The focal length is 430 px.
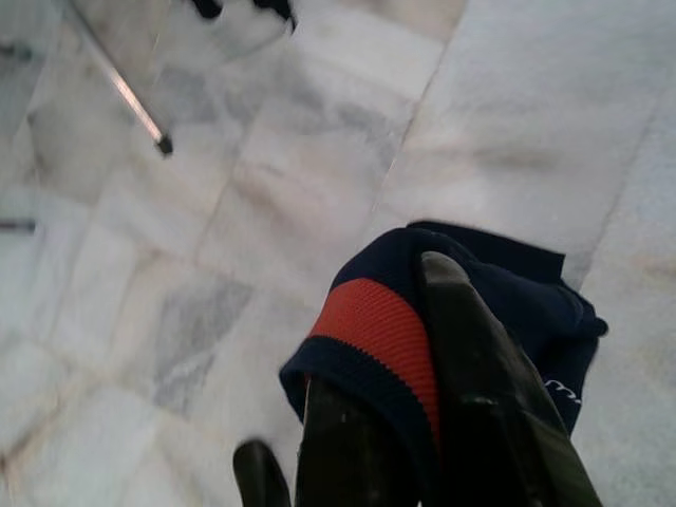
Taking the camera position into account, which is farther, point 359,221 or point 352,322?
point 359,221

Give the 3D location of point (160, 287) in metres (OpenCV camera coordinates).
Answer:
(-0.337, 0.067, 0.802)

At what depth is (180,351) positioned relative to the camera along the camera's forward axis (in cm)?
76.0

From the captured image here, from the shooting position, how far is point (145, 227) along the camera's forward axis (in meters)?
0.84

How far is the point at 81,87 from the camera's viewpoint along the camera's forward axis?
0.96 meters

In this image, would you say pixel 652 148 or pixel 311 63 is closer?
pixel 652 148

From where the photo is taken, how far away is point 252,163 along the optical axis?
801 mm

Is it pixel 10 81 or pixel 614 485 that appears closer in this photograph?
pixel 614 485

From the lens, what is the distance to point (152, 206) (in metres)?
0.85

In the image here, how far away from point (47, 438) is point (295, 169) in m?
0.69

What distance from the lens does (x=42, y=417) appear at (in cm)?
81.9

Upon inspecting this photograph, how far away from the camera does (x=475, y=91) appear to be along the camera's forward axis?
710 millimetres

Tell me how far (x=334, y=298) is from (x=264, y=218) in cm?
70.9

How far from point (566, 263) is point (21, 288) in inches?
40.80

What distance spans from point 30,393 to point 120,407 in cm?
22.4

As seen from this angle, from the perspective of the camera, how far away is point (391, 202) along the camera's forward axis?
27.81 inches

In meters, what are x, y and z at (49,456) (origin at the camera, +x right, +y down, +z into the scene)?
(-0.543, 0.381, 0.797)
